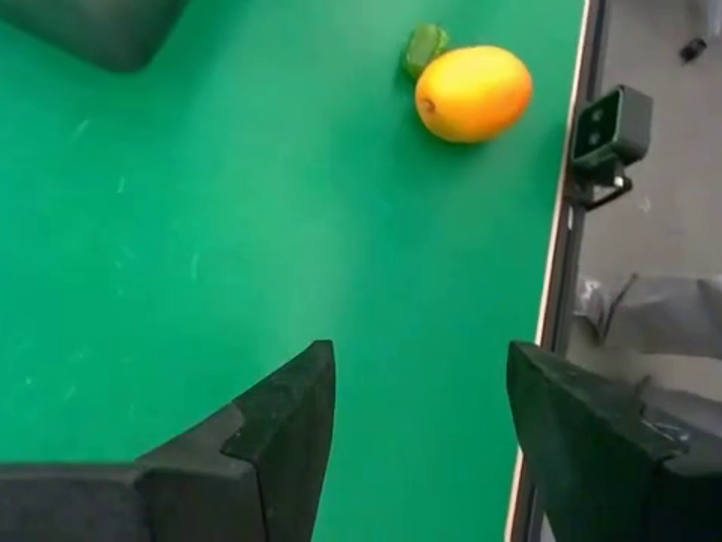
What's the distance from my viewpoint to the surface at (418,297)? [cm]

31.5 centimetres

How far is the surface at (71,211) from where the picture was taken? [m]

0.281 metres

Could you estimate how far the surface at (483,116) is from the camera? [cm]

28.9 centimetres

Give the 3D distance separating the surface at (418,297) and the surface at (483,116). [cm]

11.8 centimetres

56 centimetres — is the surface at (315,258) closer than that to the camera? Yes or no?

yes

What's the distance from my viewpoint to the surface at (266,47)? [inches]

12.6 inches

